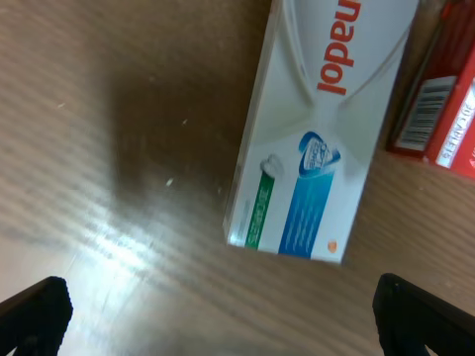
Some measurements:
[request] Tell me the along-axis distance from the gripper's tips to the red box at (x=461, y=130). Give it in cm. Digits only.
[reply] 4.9
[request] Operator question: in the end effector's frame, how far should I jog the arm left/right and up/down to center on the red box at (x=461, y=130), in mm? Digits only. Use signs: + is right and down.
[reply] 97, -35
